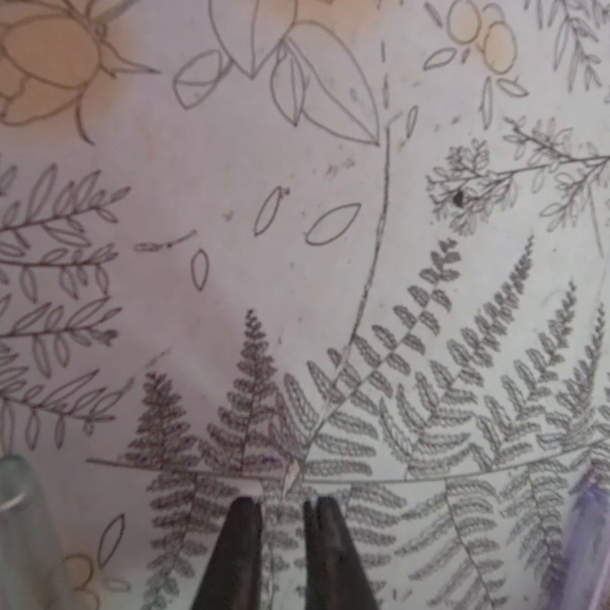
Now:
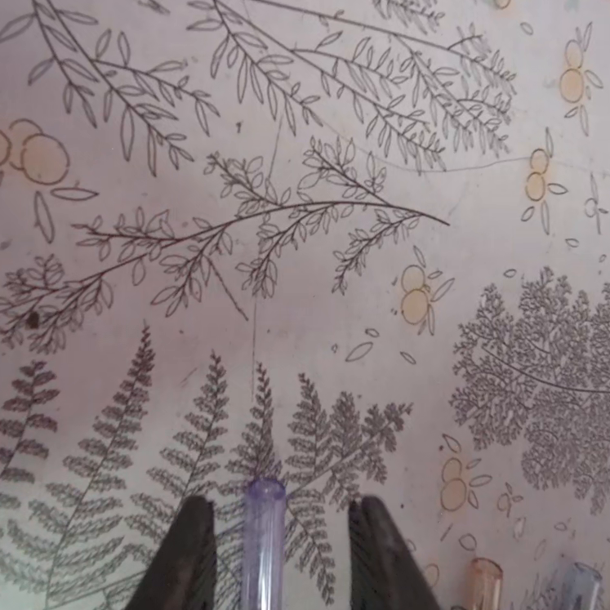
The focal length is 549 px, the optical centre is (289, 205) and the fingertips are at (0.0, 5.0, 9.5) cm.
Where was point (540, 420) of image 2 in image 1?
out of view
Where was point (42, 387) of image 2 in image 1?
[449, 265]
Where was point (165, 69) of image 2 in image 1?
out of view
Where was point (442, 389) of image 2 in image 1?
out of view
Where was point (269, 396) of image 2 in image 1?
[601, 339]
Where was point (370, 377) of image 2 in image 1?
out of view
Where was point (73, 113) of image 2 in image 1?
[528, 10]
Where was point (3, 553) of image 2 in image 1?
[388, 414]
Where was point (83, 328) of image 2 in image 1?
[489, 220]
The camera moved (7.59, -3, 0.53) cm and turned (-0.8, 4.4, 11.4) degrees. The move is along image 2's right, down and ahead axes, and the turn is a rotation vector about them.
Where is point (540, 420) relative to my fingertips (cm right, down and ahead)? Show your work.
Match in image 1: out of view, so can't triangulate
Estimated depth: about 18.7 cm
Right of the camera: about 8.6 cm
Down from the camera: about 6.9 cm
Offset = (right, down, depth) - fingertips = (8.6, 6.9, 18.7) - (0.0, 5.0, 9.5) = (8.6, 1.9, 9.2) cm
Between the fingers? no
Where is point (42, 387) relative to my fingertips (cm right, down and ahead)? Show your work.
Match in image 1: (449, 265)
Lens distortion: small
With the camera's turn undone = (449, 265) rotated by (0.8, -4.4, -11.4) degrees = (412, 228)
Disparity in x = 412 - 42 = 370 px
Pixels from centre = 412 - 289 = 123 px
Depth = (focal length * move right - pixels from centre * move ahead) / disparity = (549 * 7.59 - 123 * 0.53) / 370 = (4166.91 - 65.19) / 370 = 4101.72 / 370 = 11.1 cm
Right of the camera: about -5.0 cm
Down from the camera: about 3.4 cm
Offset = (right, down, depth) - fingertips = (-5.0, 3.4, 11.1) - (0.0, 5.0, 9.5) = (-5.0, -1.6, 1.6) cm
Between the fingers? no
